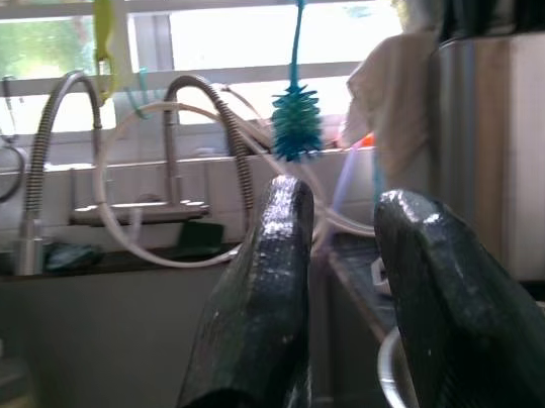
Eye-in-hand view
Estimate the camera's range to the spot at pixel 7,133. Report lengths in inches.
23.4
What distance separates the spot at pixel 523,276 from the camera? Report lengths in inches.
14.8
is the spot at pixel 76,180 closer than 10 inches to the camera
no
Distance from the spot at pixel 210,213 to the spot at pixel 280,22? Report lengths in inches.
12.7
As seen in the photo, which lies farther from the camera: the spot at pixel 352,90 or the spot at pixel 116,104?
spot at pixel 116,104
Q: distance between the spot at pixel 7,133 and the spot at pixel 523,276? Report lengths in inches.
26.9
Guess how far the spot at pixel 280,22 is from the lens. Report lengths in inches.
24.9
